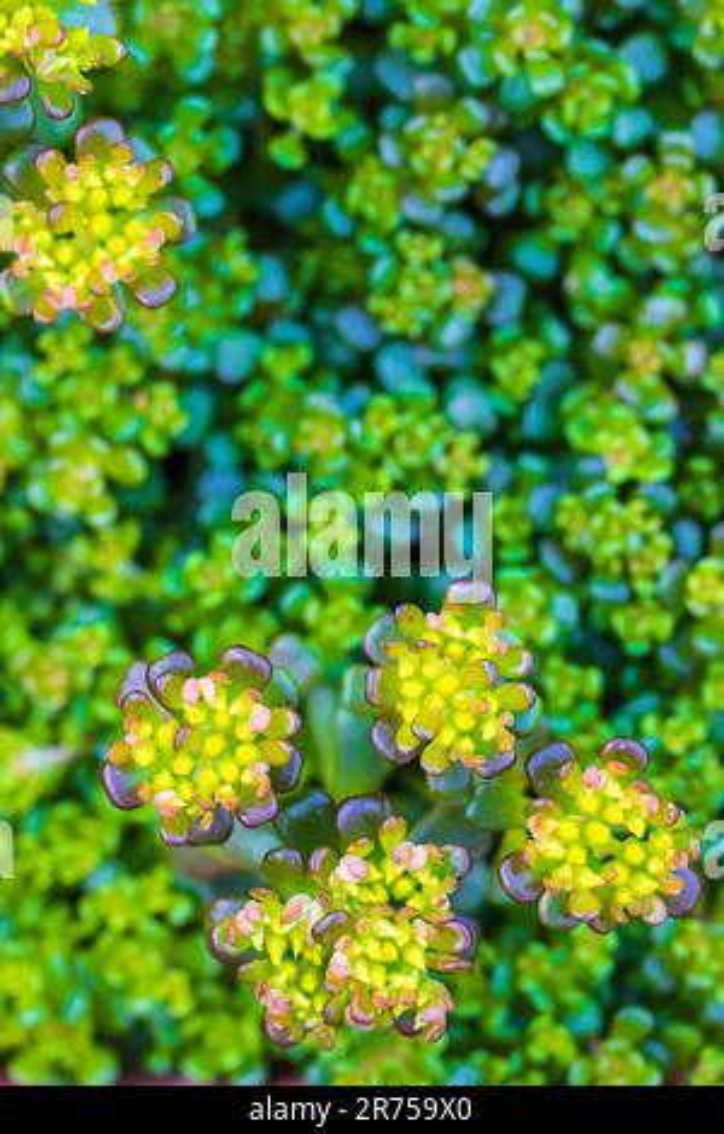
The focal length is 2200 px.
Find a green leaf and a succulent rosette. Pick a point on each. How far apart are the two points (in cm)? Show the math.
Green leaf: at (343, 746), depth ≈ 28.9 cm
Succulent rosette: at (351, 930), depth ≈ 25.0 cm
Offset in the image plane ≈ 1.8 cm
Depth offset = 28.9 − 25.0 = 3.9 cm
Straight-line distance = √(offset in the image plane² + depth offset²) = √(1.8² + 3.9²) = 4.3 cm
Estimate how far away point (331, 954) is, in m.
0.250
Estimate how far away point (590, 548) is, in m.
0.303
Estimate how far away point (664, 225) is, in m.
0.301
